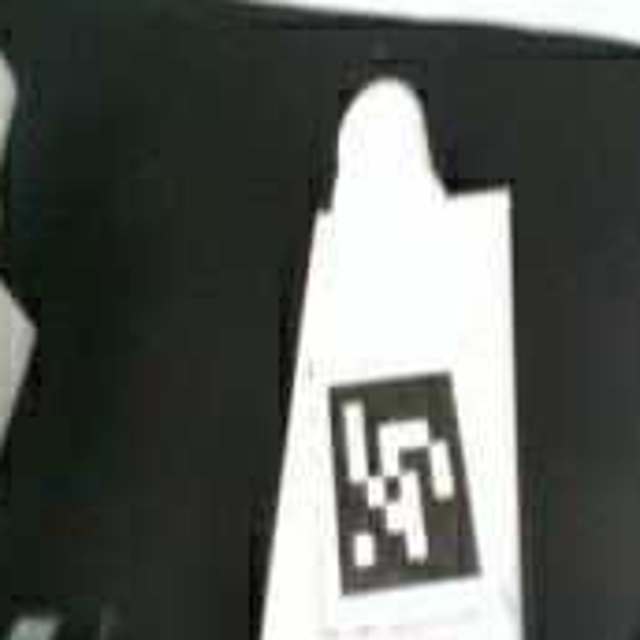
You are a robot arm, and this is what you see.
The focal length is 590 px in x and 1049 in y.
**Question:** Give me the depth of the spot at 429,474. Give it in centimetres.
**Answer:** 8.5 cm.

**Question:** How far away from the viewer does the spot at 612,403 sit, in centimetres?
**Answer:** 13.0 cm.

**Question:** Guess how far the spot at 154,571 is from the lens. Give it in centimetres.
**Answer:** 11.7 cm.

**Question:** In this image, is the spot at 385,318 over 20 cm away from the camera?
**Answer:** No.

